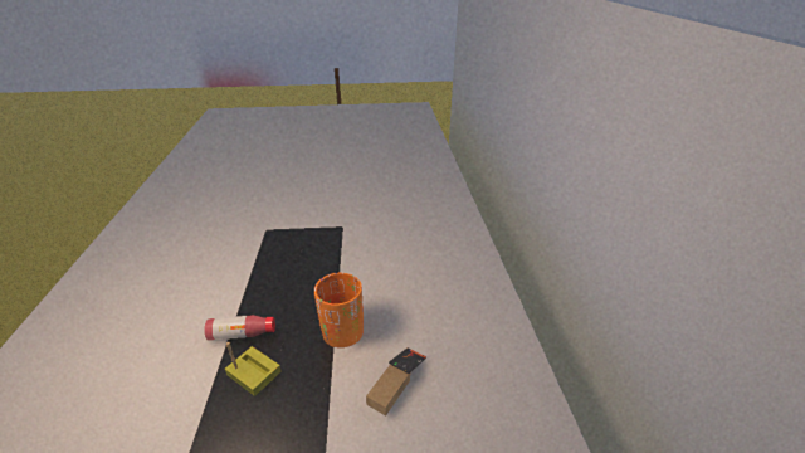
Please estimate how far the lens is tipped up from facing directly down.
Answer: approx. 56 degrees
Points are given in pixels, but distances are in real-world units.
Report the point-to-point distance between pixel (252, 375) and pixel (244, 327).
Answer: approx. 11 cm
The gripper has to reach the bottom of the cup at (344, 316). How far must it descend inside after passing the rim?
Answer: approx. 12 cm
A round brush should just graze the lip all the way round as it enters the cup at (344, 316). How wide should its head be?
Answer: approx. 8 cm
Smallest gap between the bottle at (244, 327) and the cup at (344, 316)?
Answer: approx. 10 cm
